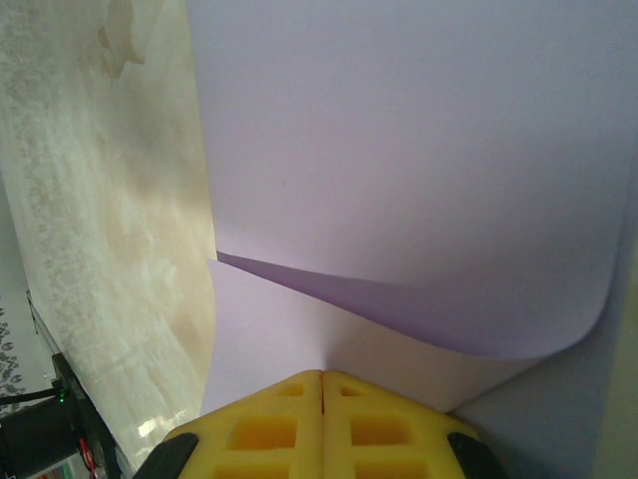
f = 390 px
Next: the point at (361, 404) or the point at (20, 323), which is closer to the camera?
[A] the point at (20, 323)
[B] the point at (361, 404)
[B]
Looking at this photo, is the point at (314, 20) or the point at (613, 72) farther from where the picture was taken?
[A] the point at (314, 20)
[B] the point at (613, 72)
[A]
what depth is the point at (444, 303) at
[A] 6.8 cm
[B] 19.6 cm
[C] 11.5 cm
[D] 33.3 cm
[A]
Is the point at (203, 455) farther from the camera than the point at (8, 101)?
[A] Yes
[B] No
[B]
